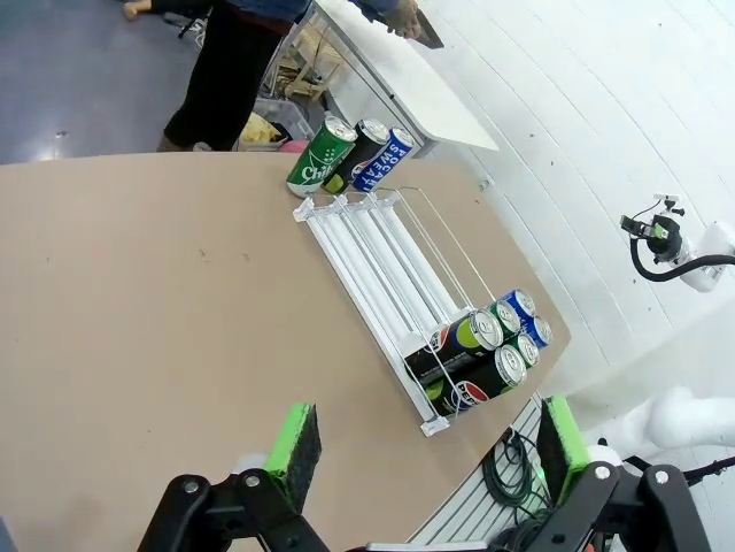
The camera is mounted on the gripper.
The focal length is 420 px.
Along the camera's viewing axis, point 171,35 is 210.2 centimeters out.
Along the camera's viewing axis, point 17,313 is 30.2 centimeters out.
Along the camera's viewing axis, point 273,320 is 49.6 centimeters out.
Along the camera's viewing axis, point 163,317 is 40.8 centimeters out.
